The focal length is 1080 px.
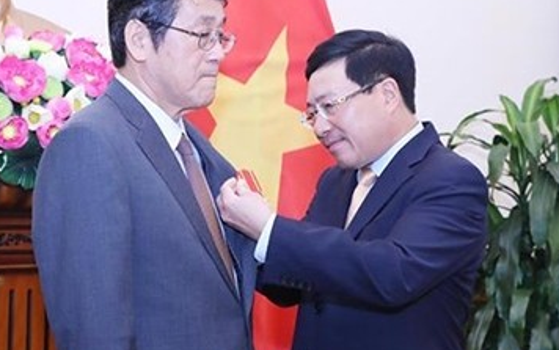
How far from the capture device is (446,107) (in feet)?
13.3

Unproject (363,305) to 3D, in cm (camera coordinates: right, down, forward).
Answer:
(16, 25, 213)

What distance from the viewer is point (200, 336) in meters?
1.64

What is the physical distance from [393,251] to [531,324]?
4.52ft

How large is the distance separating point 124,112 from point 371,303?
68cm

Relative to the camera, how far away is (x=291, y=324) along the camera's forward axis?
2.93 meters

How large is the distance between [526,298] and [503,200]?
3.42 ft

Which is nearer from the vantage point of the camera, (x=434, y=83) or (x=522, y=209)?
(x=522, y=209)

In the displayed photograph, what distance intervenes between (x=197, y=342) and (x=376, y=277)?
47cm

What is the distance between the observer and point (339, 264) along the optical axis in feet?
6.51

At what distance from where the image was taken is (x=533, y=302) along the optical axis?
3252mm

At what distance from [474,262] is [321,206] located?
392 millimetres

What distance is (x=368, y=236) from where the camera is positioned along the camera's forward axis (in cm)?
216

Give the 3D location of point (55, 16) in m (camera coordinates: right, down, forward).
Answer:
(-0.67, -0.47, 3.20)

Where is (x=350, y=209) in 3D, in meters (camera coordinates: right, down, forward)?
(0.15, 0.07, 2.33)

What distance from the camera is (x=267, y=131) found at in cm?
291

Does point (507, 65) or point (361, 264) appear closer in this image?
point (361, 264)

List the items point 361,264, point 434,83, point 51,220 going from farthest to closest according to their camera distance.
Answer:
point 434,83 → point 361,264 → point 51,220

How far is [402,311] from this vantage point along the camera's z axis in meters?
2.13

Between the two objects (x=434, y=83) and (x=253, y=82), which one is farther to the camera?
(x=434, y=83)

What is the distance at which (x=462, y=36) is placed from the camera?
4.13 m

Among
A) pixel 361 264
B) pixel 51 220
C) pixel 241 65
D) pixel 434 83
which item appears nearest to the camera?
pixel 51 220

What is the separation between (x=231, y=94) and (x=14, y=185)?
78cm
